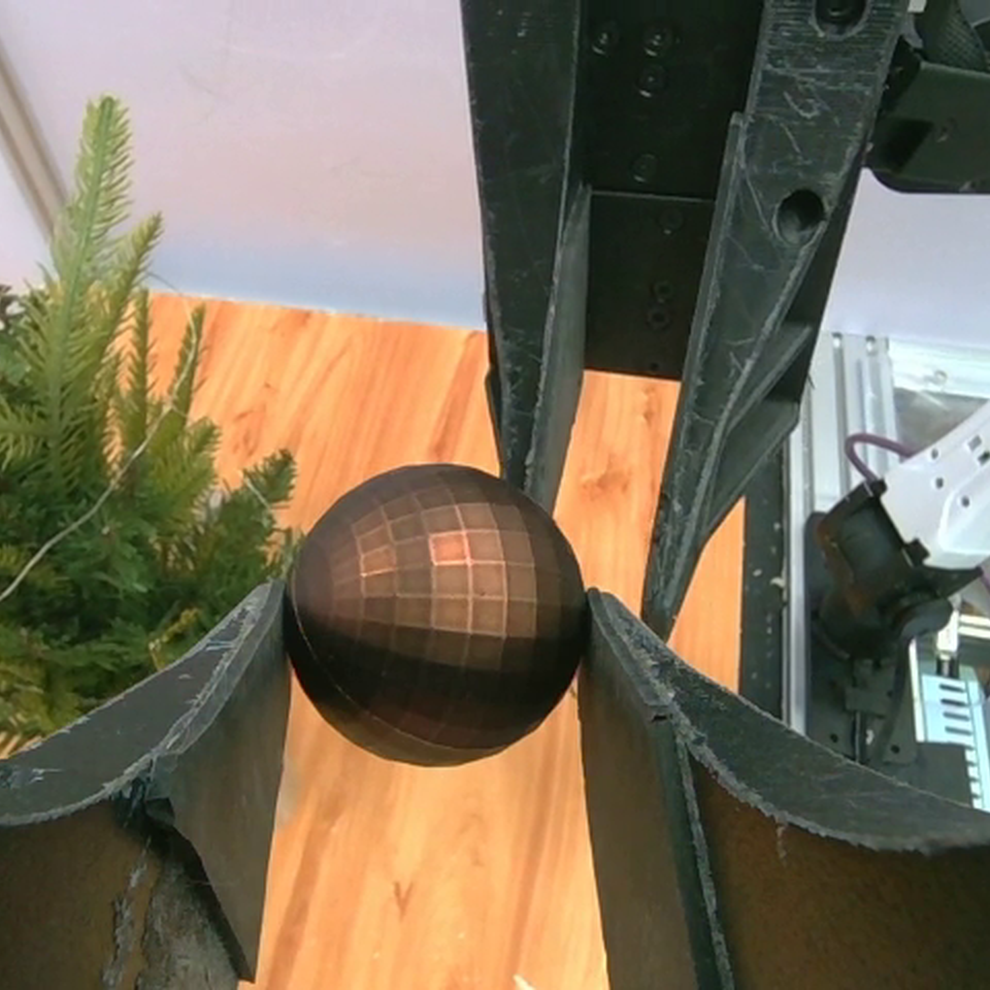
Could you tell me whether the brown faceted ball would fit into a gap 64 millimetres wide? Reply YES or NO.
YES
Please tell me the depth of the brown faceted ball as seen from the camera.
123 millimetres
